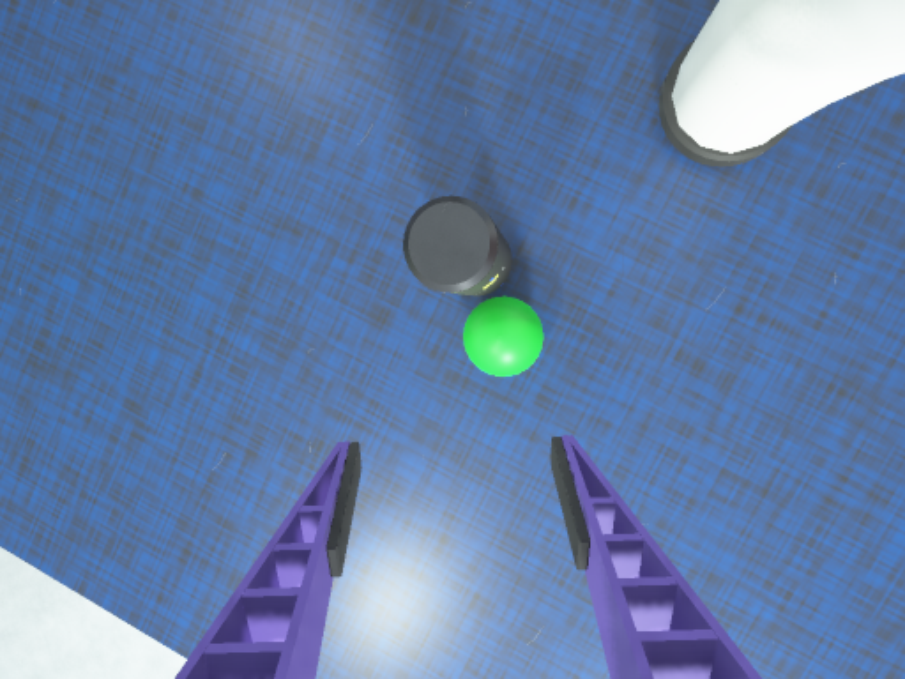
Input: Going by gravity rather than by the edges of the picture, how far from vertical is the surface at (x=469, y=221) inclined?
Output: 89°
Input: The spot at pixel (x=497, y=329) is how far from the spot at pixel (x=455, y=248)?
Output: 0.093 meters
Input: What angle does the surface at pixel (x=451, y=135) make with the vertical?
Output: 90°
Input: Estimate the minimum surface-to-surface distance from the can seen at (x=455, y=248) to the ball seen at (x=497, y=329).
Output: 0.005 meters
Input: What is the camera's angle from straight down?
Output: 10°
